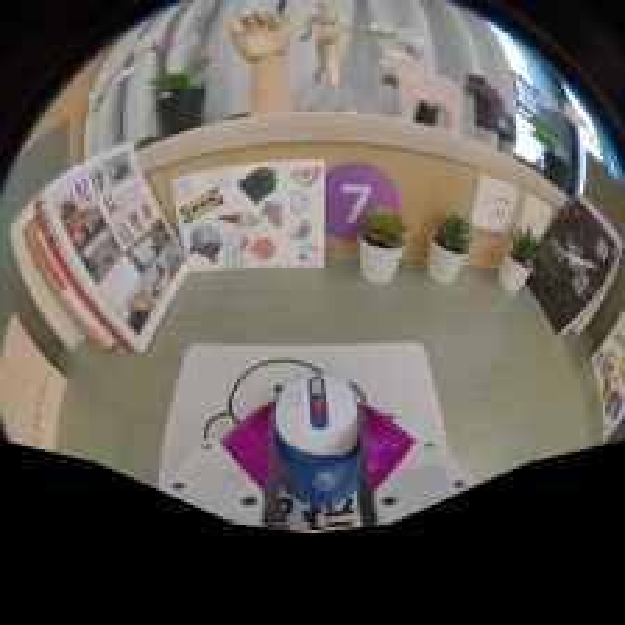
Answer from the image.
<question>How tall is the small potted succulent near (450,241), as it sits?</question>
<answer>9.1 cm</answer>
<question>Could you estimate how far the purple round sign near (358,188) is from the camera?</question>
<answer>28.0 cm</answer>
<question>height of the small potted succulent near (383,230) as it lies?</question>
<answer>8.8 cm</answer>
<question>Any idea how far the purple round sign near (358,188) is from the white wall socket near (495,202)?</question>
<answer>22.1 cm</answer>
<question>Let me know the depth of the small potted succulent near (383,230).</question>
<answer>27.6 cm</answer>
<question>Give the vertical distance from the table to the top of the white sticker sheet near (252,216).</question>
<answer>13.9 cm</answer>
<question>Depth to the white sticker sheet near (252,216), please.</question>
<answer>29.9 cm</answer>
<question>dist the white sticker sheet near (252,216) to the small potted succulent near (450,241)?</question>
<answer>26.8 cm</answer>
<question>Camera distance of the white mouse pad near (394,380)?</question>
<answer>21.8 cm</answer>
